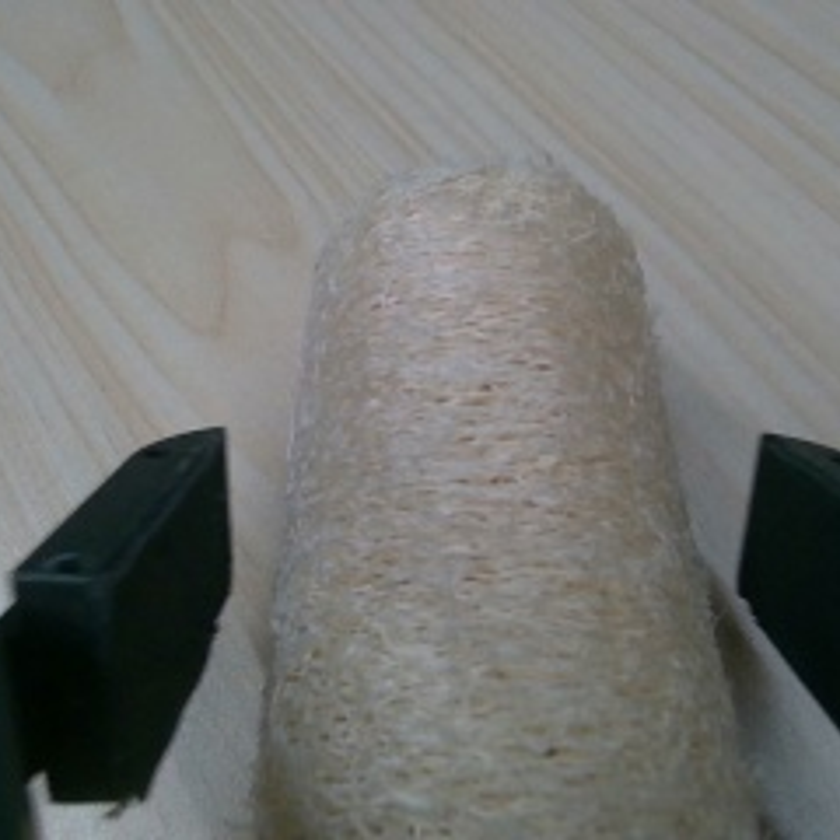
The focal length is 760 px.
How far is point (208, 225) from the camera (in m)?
0.150
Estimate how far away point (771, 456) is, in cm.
8.7
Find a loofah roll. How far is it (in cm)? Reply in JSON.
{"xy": [502, 708], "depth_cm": 6.0}
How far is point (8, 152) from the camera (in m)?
0.163
